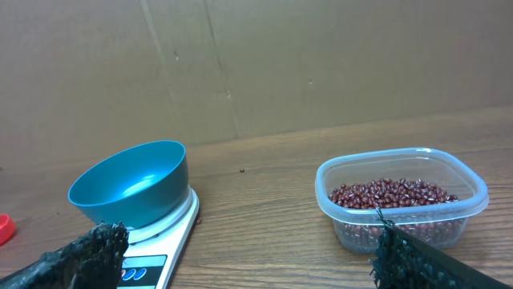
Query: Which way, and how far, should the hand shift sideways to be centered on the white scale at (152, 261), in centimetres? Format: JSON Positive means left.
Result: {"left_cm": 12.7}
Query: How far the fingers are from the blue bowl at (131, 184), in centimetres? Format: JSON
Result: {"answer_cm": 41.3}
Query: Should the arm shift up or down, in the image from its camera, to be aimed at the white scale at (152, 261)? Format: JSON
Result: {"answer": "down"}
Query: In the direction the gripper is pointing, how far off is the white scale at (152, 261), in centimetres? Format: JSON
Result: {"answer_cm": 15.8}
